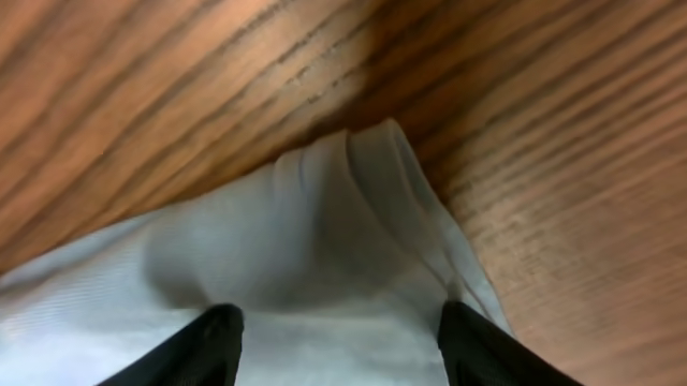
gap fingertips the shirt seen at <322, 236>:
2.5 centimeters
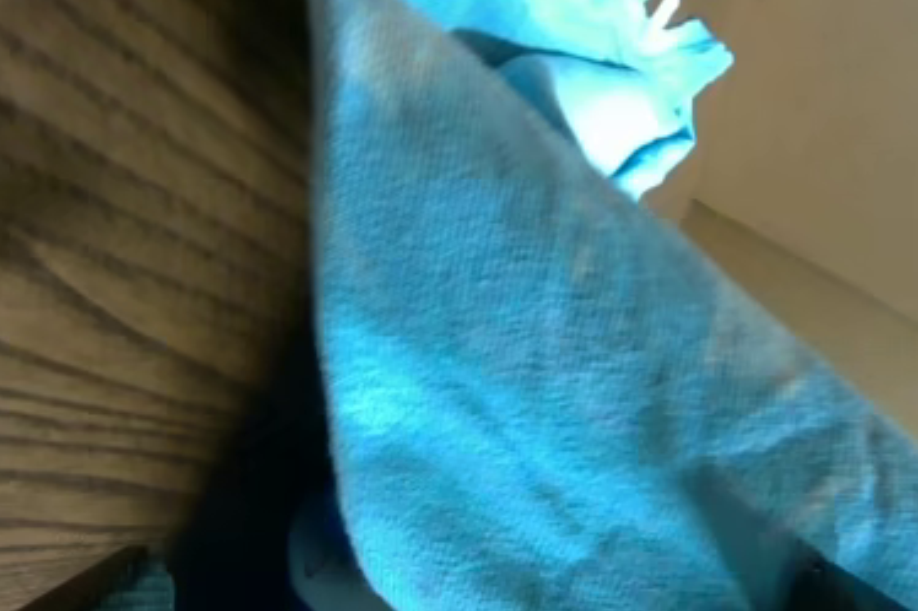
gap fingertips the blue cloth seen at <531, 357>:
2.9 centimeters
